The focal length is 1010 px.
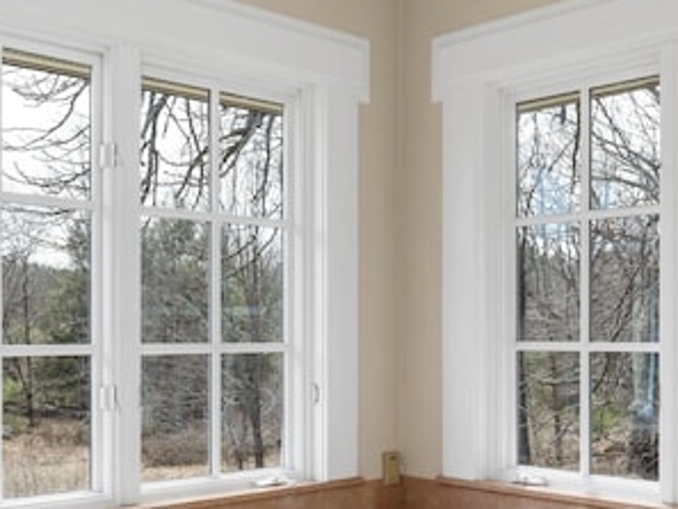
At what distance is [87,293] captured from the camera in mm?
2868

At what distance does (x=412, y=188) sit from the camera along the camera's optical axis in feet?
11.6

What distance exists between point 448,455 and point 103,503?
114 cm

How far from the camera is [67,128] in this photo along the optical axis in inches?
113

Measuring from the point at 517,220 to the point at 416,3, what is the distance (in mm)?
860

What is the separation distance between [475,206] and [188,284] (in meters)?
0.96

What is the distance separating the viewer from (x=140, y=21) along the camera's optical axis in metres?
2.89

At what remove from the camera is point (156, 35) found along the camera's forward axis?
9.60ft

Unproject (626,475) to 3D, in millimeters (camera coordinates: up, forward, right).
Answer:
(-662, 2927, 860)

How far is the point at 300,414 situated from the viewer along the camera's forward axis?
3.33 meters

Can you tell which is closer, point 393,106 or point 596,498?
point 596,498

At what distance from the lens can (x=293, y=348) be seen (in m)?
3.34

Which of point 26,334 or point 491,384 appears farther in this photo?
point 491,384

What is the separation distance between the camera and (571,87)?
3.15 metres

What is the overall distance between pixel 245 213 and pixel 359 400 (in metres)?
0.74

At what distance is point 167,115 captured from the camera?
3.07 metres

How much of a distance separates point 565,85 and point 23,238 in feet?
5.52

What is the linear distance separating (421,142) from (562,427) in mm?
1091

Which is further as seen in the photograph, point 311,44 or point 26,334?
point 311,44

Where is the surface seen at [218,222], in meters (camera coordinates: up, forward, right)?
(0.10, 3.15, -0.37)

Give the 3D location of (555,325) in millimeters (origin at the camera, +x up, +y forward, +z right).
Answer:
(-225, 3148, 690)
